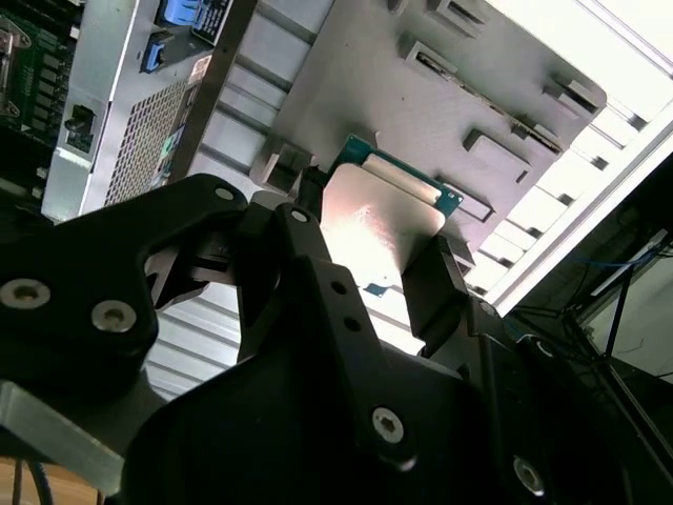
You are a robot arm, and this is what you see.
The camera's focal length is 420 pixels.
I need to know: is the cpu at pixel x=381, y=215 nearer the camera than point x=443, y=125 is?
Yep
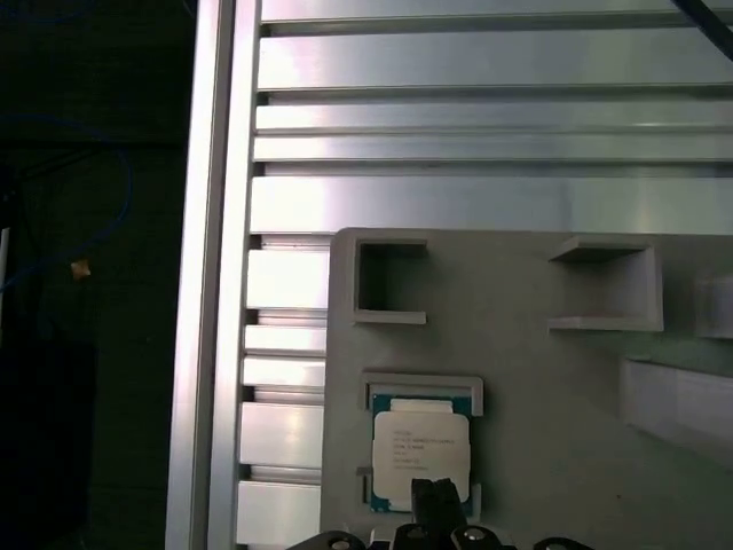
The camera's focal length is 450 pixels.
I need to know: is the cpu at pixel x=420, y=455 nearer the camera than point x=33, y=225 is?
Yep
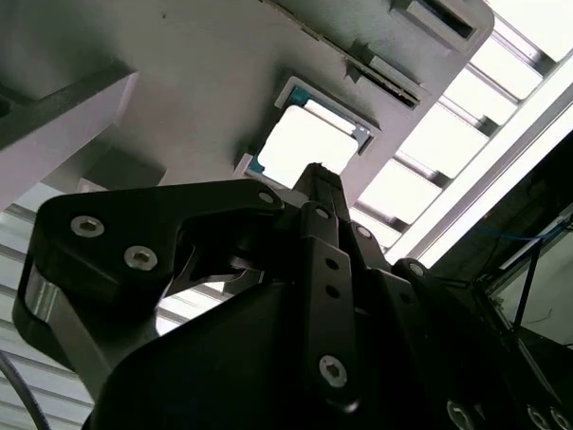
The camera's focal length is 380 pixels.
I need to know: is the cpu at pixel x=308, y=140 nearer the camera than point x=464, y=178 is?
Yep
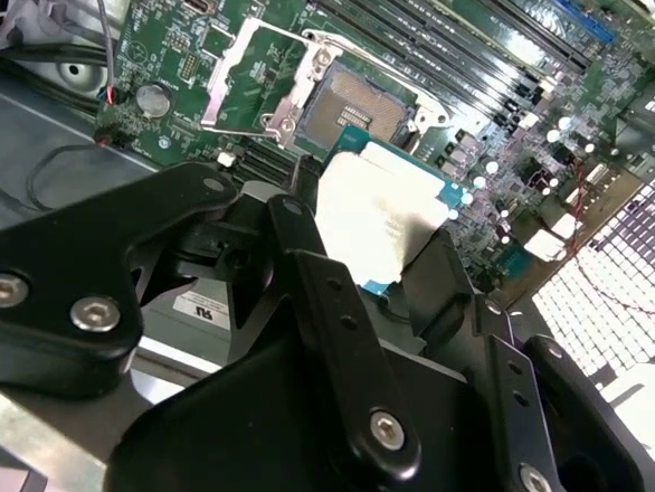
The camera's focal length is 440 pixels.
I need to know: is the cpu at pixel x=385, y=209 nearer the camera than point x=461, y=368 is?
Nope
